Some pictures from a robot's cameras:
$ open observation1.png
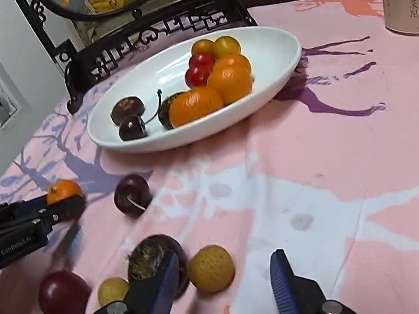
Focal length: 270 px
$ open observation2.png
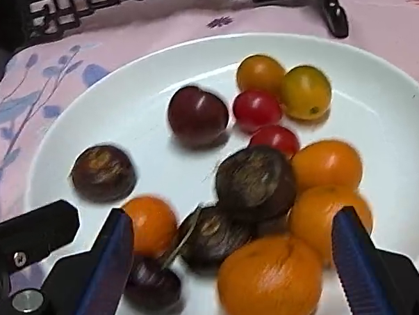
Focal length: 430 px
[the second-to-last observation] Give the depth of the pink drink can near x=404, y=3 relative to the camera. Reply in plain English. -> I'd estimate 23.0 cm.
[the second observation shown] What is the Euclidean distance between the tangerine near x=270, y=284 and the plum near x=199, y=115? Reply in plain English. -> They're about 13.4 cm apart.
